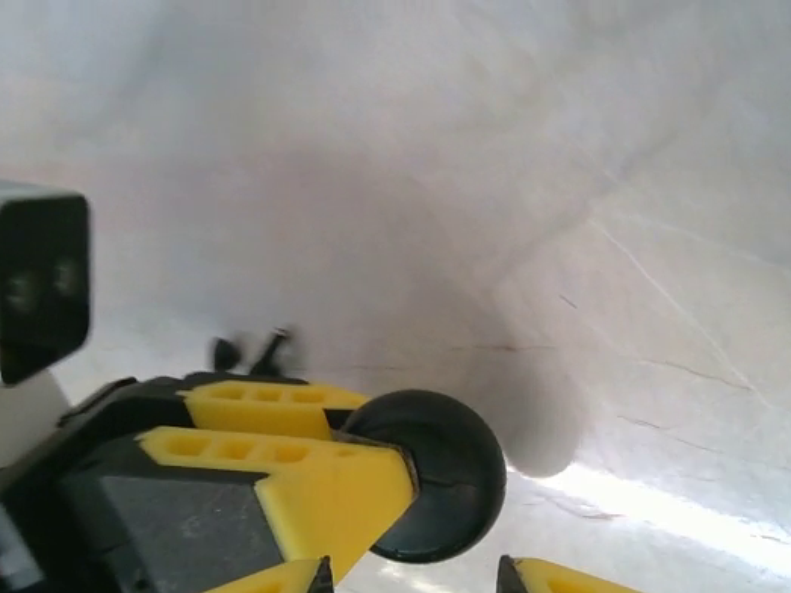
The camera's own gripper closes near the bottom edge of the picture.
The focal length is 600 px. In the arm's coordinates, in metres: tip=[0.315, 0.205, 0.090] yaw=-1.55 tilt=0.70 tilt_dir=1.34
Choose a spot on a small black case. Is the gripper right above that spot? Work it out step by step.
Small black case: at (439, 477)
Going straight down, the gripper lands at: (618, 422)
Gap right in the picture ≈ -0.031 m
Gap up in the picture ≈ -0.010 m
Picture right, in the arm's axes = (cos(yaw), sin(yaw)) = (cos(-1.55), sin(-1.55)) = (0.021, -1.000)
Picture up, in the arm's axes = (-sin(yaw), cos(yaw)) = (1.000, 0.021)
Move = gap right · picture right + gap up · picture up = -0.031 · (0.021, -1.000) + (-0.010) · (1.000, 0.021) = (-0.011, 0.031) m
Goal = tip + move = (0.315, 0.205) + (-0.011, 0.031) = (0.304, 0.236) m
Distance to move = √((-0.011)² + 0.031²) = 0.033 m
Lined up (within 0.02 m)? 0.033 ≥ 0.02, so no
